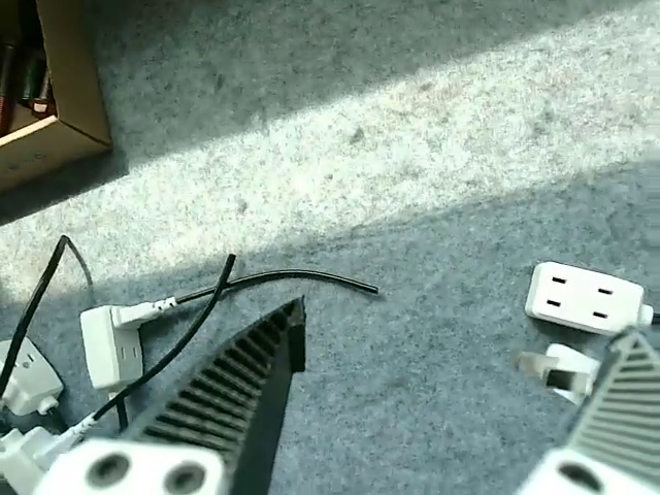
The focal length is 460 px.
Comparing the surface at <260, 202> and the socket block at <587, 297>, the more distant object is the surface at <260, 202>.
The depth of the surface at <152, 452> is 0.075 meters.
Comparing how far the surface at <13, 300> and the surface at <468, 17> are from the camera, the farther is the surface at <13, 300>.
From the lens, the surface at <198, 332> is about 0.293 meters away.
